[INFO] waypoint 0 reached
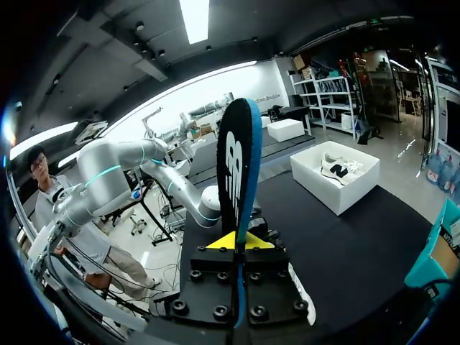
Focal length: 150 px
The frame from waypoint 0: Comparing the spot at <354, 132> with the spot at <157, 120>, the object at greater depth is the spot at <157, 120>.
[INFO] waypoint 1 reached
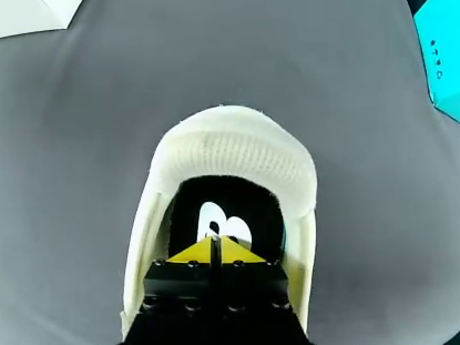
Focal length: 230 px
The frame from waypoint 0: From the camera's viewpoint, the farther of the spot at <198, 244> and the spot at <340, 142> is the spot at <340, 142>.
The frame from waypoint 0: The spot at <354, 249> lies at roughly 35.0 cm from the camera.
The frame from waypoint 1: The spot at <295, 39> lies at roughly 17.0 cm from the camera.
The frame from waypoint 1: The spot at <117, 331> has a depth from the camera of 15.6 cm.
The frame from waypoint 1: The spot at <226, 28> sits 16.7 cm from the camera.
